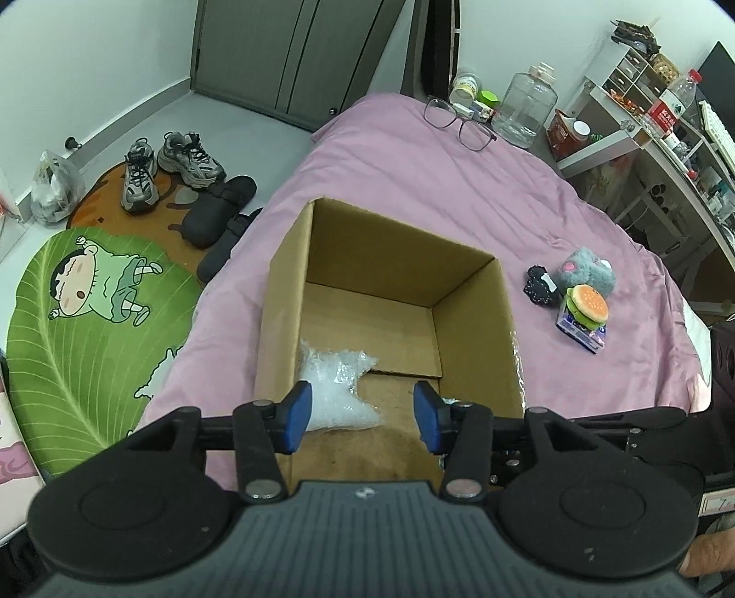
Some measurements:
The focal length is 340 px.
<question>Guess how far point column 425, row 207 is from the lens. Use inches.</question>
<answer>16 inches</answer>
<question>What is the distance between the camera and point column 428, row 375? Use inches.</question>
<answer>11 inches</answer>
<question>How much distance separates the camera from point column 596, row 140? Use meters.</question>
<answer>0.63 meters</answer>
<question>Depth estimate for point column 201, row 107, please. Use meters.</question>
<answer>1.13 meters</answer>
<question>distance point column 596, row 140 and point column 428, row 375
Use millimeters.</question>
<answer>780 millimeters</answer>
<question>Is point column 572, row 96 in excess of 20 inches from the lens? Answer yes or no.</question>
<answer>Yes</answer>
